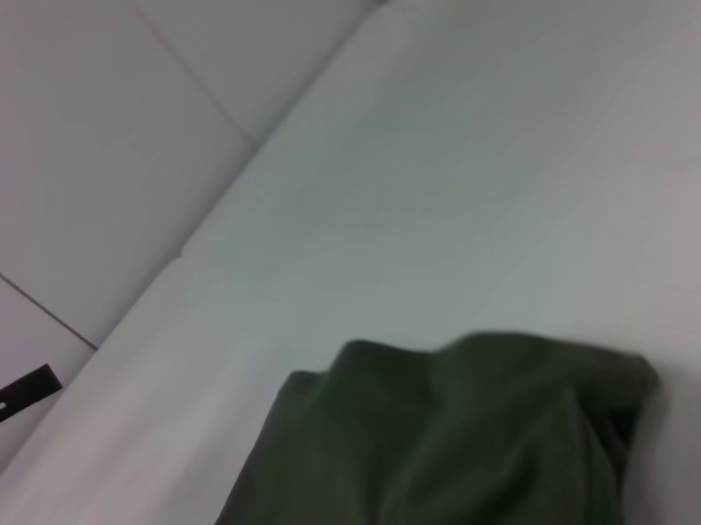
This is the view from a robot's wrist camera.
Range to pixel 355,53? Reply in plain English.
=> Pixel 355,53 lies at roughly 105.8 cm from the camera.
Which of pixel 505,88 and pixel 427,77 is the camera farther from? Reply in plain English.
=> Of pixel 505,88 and pixel 427,77, the one farther from the camera is pixel 427,77.
Tell me whether pixel 302,198 is closer to the camera than pixel 271,315. Reply YES or NO.
=> NO
What's the straight distance from pixel 505,88 over to pixel 271,315? Reply in plain English.
=> The estimated distance from pixel 271,315 to pixel 505,88 is 30.7 cm.
What's the z-distance of pixel 71,481 from the camera? Reply in plain English.
=> As far as I can tell, pixel 71,481 is 64.1 cm from the camera.
Any idea how far pixel 369,166 is from pixel 355,53? Reply in plain English.
=> Pixel 369,166 and pixel 355,53 sit about 42.5 cm from each other.
